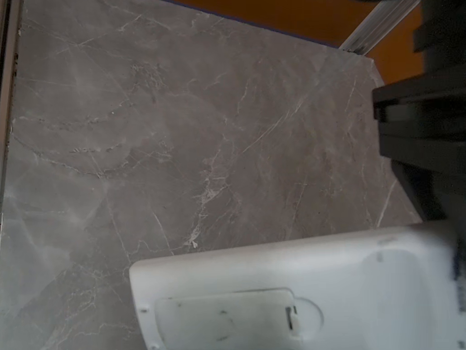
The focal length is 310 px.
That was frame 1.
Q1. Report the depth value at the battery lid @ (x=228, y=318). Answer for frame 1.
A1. 4.9 in

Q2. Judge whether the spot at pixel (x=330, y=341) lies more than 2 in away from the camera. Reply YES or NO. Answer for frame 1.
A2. YES

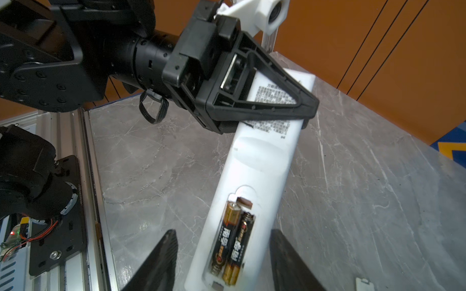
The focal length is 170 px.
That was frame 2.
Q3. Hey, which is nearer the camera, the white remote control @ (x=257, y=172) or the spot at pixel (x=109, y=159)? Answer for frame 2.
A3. the white remote control @ (x=257, y=172)

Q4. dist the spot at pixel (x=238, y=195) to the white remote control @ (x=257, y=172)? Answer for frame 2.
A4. 0.8 in

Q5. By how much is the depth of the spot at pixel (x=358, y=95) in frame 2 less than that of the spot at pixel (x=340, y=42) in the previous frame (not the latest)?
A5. 11.2 in

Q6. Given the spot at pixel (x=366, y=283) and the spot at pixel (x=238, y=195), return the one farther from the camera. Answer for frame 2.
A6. the spot at pixel (x=366, y=283)

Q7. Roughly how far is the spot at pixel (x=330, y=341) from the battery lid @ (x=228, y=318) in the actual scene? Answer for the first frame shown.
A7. 1.5 in

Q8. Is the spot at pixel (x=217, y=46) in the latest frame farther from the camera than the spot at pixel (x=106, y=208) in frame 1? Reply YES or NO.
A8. NO

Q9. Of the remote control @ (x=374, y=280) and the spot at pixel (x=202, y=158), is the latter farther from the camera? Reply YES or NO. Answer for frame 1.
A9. YES

